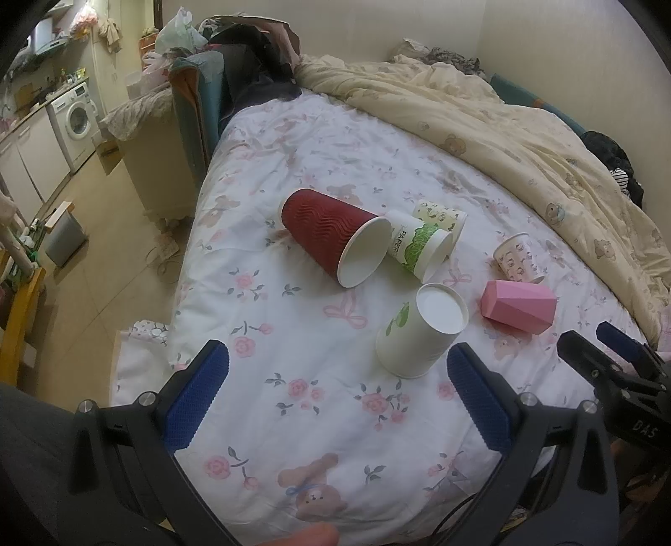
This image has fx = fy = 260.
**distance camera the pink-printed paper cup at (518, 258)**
approximately 0.304m

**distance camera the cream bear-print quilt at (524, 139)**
approximately 0.593m

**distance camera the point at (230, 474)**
approximately 0.143m

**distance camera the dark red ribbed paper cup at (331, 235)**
approximately 0.259m

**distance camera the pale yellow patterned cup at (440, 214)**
approximately 0.320m

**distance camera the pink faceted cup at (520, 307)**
approximately 0.255m

